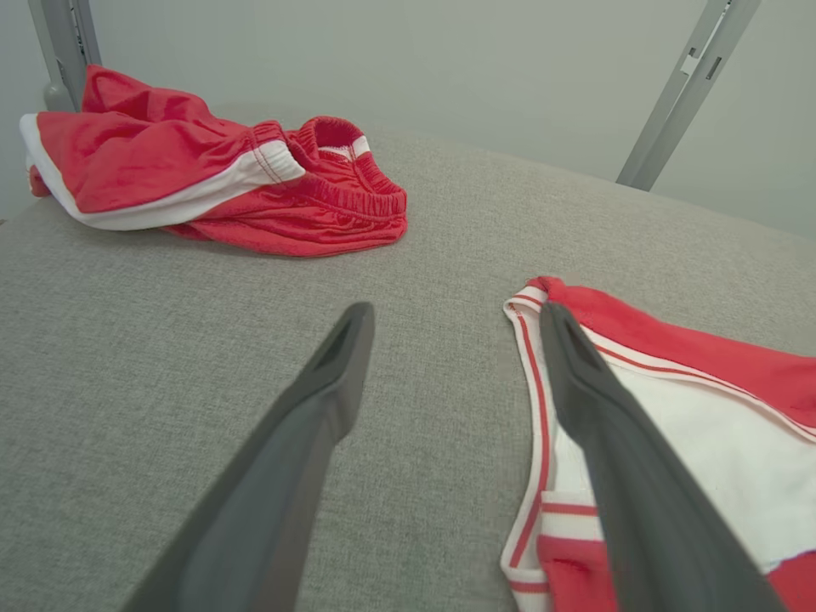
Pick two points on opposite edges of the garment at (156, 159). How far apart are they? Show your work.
Real size: about 26.1 cm
Endpoints: (20, 130), (405, 214)
Apparent size = sqrt((405 - 20)^2 + (214 - 130)^2) = 394 px
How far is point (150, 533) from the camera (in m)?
0.150
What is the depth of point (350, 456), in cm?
18.1
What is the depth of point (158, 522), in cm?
15.2
